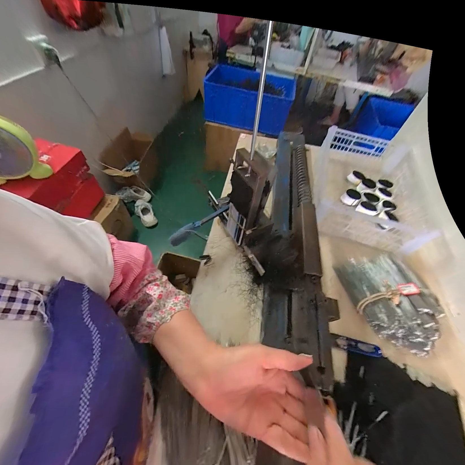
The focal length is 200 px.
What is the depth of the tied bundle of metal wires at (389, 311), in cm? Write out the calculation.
Edge pixels: (344, 261), (428, 354)
True size ≈ 28.0 cm
Apparent size = √((428 − 344)² + (354 − 261)²) = 125 px
Depth = focal length × true size / apparent size = 200 × 28.0 / 125 = 44.8 cm
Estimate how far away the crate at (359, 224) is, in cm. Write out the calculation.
Edge pixels: (318, 228), (439, 228)
True size ≈ 38.0 cm
Apparent size = 439 − 318 = 121 px
Depth = focal length × true size / apparent size = 200 × 38.0 / 121 = 62.8 cm
